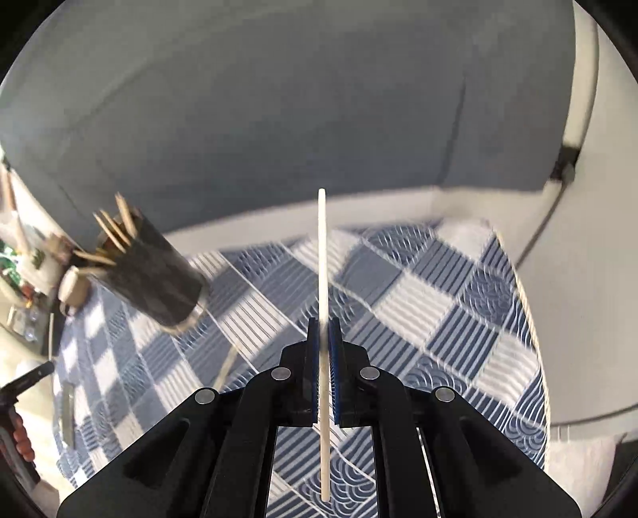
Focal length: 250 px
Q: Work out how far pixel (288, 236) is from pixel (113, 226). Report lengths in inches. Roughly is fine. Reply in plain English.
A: The segment joining pixel (288, 236) and pixel (113, 226) has a length of 11 inches.
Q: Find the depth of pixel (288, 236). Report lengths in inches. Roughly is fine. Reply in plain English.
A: In camera coordinates, pixel (288, 236) has a depth of 15 inches.
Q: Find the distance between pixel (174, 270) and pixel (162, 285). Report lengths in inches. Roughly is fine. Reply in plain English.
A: The Euclidean distance from pixel (174, 270) to pixel (162, 285) measures 1 inch.
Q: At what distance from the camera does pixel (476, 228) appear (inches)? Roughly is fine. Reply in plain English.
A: Relative to the camera, pixel (476, 228) sits at a depth of 12 inches.
